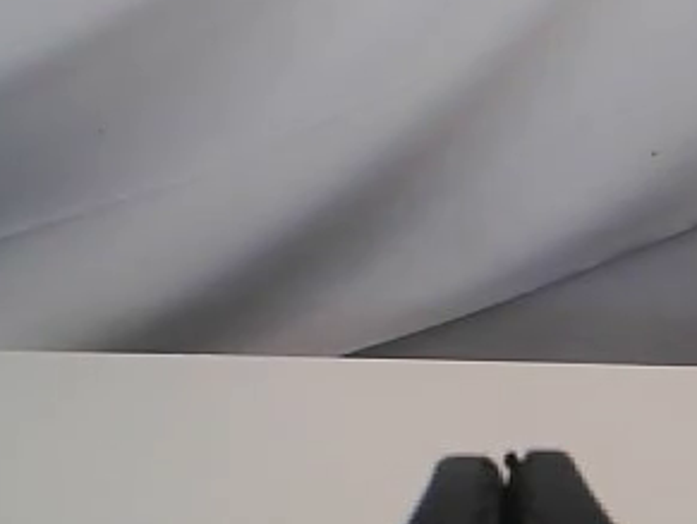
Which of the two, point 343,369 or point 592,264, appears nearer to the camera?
point 343,369

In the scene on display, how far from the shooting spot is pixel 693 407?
653 mm

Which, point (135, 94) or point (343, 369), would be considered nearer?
point (343, 369)

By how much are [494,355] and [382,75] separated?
25.9cm

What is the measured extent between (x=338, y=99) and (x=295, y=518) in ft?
1.47

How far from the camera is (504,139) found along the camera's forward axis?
0.93 metres

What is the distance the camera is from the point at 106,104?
0.94 meters

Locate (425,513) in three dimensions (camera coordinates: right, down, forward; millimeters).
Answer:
(7, 22, 101)

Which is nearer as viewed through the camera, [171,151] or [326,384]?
[326,384]

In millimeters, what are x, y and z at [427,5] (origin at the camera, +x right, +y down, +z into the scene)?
(61, -196, 902)

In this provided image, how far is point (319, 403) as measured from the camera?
2.191 ft

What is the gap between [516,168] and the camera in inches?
37.04

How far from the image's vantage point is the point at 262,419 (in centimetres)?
65.1

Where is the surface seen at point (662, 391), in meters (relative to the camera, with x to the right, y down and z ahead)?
(0.183, 0.076, 0.674)

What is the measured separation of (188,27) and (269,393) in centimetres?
35.2

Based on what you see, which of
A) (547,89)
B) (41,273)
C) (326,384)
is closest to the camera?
(326,384)

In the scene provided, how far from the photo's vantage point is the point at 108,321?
100.0 cm

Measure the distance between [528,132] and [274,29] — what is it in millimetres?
212

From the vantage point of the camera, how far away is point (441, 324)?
99.4 cm

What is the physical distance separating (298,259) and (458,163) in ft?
0.50

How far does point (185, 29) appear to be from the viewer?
36.06 inches

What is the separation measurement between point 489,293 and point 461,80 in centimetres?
18.2

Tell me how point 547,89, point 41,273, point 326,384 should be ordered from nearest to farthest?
1. point 326,384
2. point 547,89
3. point 41,273
